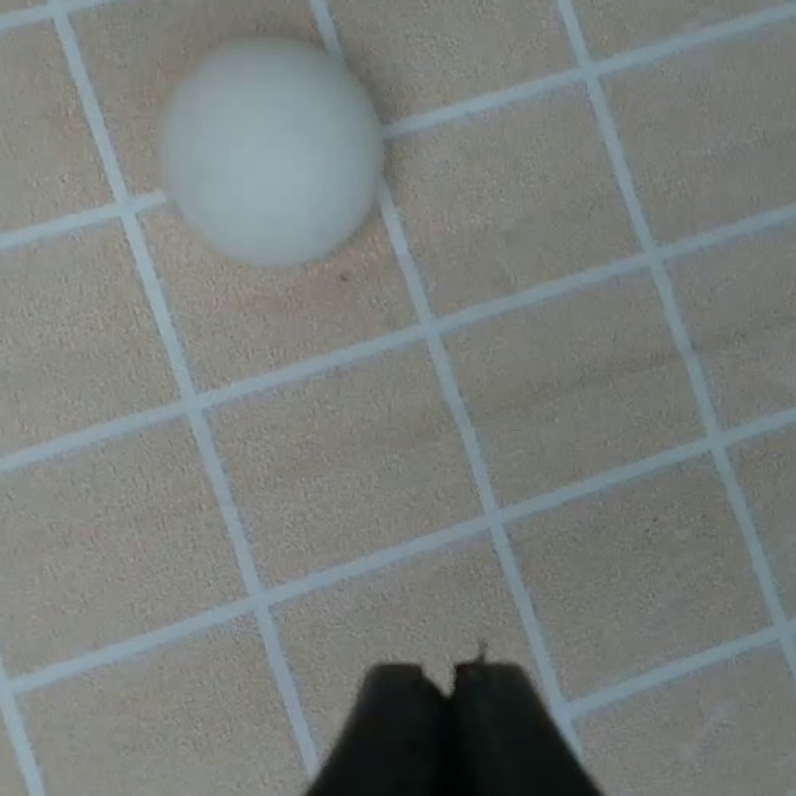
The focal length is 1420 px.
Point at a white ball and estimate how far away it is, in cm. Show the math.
Position in the image: (270, 149)
Opposite edges: (192, 71), (353, 231)
Span in pixels = √((353 - 192)² + (231 - 71)²) = 227 px
Physical span ≈ 3.9 cm
Depth = focal length × physical span / span in pixels = 1420 × 3.9 / 227 = 24.4 cm
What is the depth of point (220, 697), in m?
0.263
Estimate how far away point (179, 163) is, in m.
0.244
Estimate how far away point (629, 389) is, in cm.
28.1
